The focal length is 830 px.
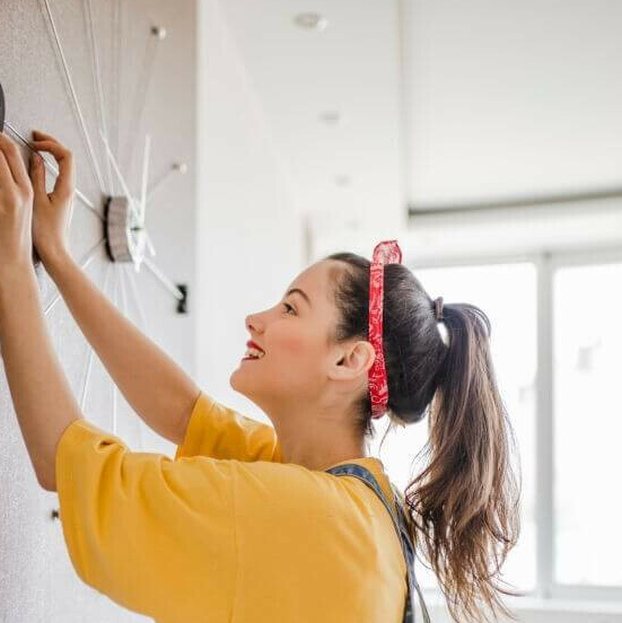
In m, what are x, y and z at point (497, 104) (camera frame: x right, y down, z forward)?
(0.70, -0.78, 3.09)

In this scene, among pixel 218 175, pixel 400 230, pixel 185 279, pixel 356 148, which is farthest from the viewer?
pixel 400 230

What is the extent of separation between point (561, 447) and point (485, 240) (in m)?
1.27

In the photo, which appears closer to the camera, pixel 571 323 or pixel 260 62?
pixel 260 62

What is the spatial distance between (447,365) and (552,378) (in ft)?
12.4

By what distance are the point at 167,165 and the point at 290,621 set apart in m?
0.99

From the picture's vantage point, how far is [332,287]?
1.17m

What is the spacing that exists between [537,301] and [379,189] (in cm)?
151

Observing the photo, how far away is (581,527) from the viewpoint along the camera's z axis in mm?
4741

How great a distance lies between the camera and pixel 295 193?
3969 mm

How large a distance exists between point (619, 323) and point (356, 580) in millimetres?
4233

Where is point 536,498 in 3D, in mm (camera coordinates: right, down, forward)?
(1312, 1085, 4807)

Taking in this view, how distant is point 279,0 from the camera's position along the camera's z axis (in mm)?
2194

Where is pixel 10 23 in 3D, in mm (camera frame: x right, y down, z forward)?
(-326, -313, 893)

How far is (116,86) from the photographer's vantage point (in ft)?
4.21

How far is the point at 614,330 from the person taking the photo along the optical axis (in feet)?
15.5

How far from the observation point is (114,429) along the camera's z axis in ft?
4.12

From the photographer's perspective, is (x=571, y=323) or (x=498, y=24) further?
(x=571, y=323)

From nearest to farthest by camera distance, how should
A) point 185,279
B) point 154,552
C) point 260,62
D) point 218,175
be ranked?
point 154,552 → point 185,279 → point 218,175 → point 260,62

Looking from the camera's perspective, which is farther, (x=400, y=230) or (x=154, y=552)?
(x=400, y=230)

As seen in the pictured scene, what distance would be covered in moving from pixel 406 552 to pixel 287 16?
5.54 ft

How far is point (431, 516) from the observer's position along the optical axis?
116cm

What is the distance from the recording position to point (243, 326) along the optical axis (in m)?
2.55
